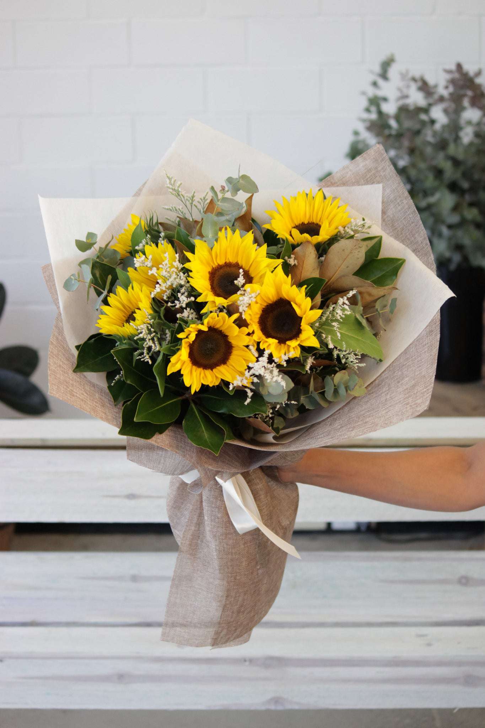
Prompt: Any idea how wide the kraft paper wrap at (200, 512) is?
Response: 0.53 metres

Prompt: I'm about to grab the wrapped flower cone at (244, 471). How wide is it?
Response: 0.52 metres

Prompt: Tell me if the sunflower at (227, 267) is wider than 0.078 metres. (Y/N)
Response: Y

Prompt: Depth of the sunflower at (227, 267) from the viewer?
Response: 1.16 metres

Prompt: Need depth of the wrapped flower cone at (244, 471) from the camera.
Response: 1.35 metres

